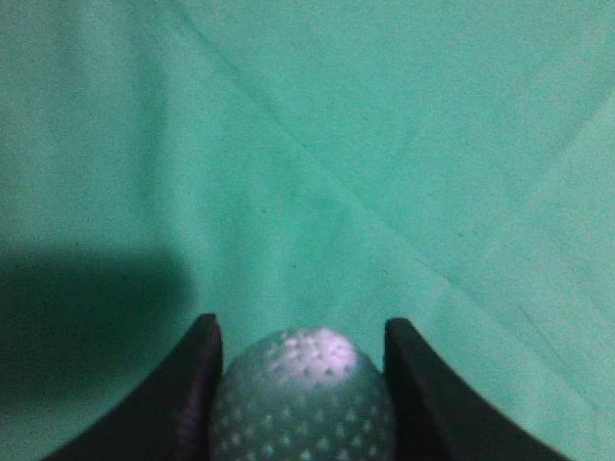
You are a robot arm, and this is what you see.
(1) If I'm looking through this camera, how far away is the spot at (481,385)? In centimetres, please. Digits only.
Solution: 22.8
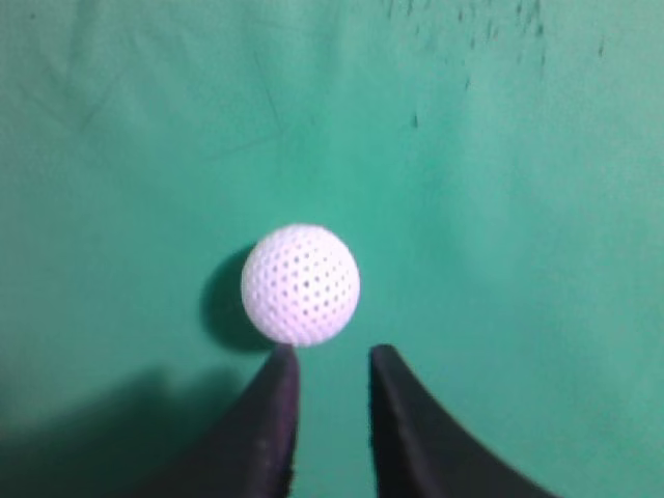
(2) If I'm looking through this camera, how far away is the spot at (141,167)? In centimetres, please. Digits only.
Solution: 19.2
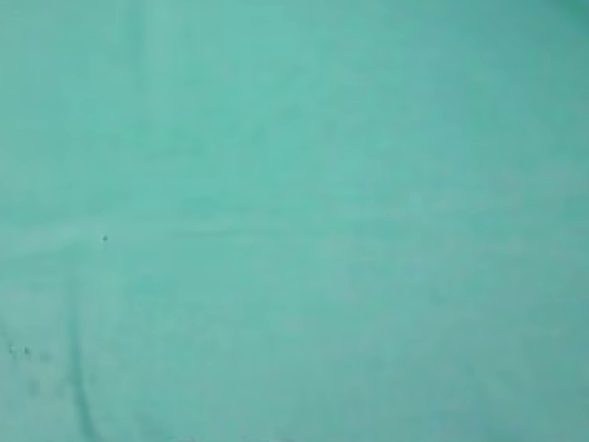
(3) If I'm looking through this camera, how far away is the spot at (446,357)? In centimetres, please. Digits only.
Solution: 33.3
